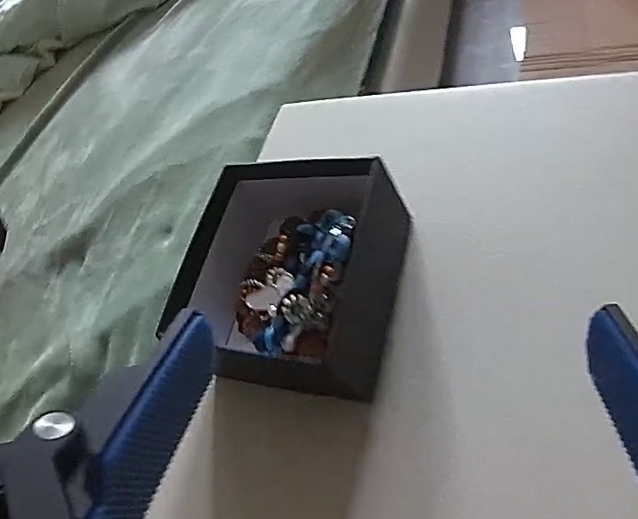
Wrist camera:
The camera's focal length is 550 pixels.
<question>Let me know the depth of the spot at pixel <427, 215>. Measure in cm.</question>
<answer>32cm</answer>
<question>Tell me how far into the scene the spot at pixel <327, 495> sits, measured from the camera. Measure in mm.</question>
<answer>261mm</answer>
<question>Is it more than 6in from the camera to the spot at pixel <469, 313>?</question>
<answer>yep</answer>
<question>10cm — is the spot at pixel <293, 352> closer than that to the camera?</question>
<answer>nope</answer>
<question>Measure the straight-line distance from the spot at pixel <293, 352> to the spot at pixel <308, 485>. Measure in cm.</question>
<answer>7cm</answer>
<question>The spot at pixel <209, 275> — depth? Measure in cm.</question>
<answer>32cm</answer>
